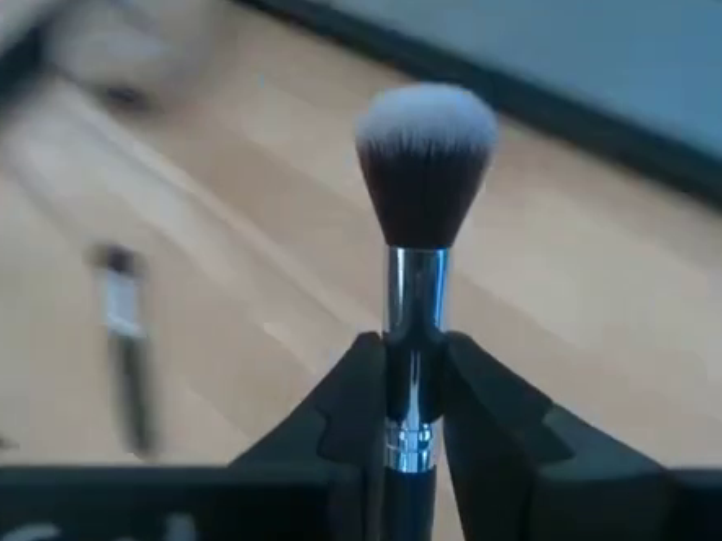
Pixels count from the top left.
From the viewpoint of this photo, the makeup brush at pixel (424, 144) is 8.7 centimeters away.
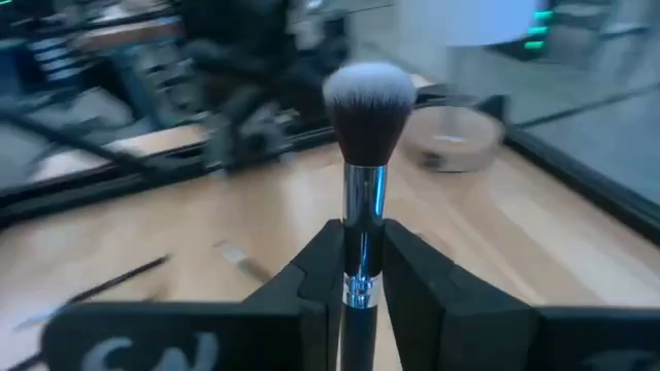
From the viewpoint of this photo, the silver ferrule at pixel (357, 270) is 10.0 centimeters away.
